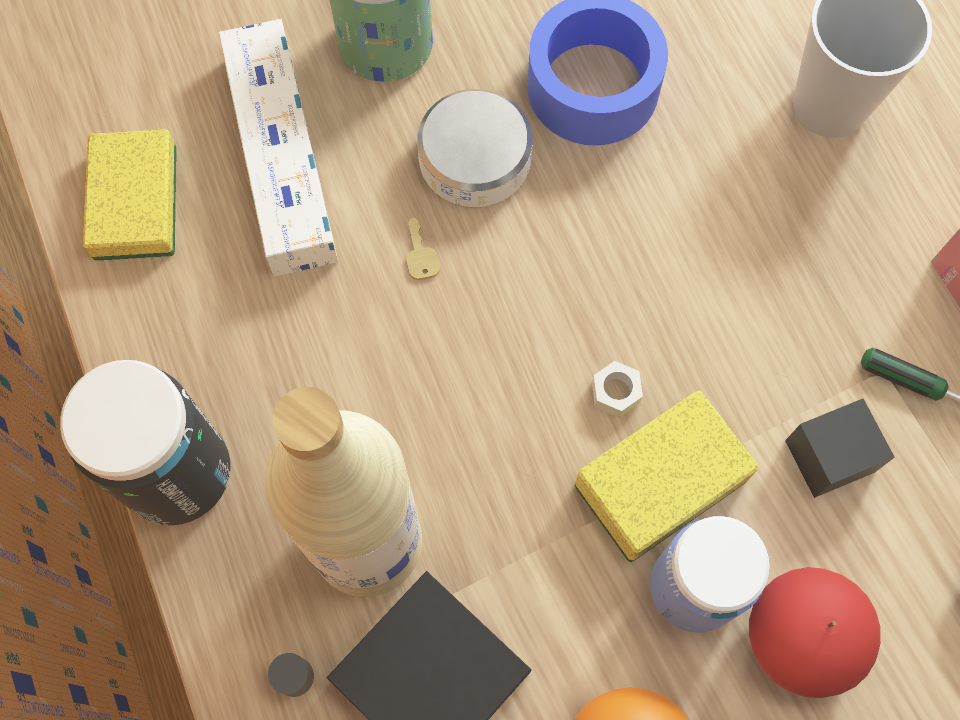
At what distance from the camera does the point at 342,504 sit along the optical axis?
61.3cm

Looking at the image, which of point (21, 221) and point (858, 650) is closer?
point (858, 650)

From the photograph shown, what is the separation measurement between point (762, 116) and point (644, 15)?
0.121 meters

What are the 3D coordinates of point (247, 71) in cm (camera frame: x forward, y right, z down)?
(90.5, -17.3, -21.5)

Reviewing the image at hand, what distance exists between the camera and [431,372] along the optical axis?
2.846ft

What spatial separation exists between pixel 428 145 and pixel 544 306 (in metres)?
0.145

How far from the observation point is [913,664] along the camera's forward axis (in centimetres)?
80.0

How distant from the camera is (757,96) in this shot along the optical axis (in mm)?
940

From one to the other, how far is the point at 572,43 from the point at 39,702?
2.721 ft

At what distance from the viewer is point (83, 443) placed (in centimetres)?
70.7

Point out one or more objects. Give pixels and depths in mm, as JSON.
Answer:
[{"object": "jar", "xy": [145, 442], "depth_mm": 708}]

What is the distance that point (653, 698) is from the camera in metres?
0.736

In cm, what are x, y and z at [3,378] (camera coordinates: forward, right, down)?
(155.8, -61.2, 2.4)

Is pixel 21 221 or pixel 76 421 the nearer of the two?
pixel 76 421

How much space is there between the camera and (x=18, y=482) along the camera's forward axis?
1.444m

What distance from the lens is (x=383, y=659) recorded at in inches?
30.53

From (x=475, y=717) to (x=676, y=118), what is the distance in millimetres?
471

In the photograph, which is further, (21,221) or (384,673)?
(21,221)
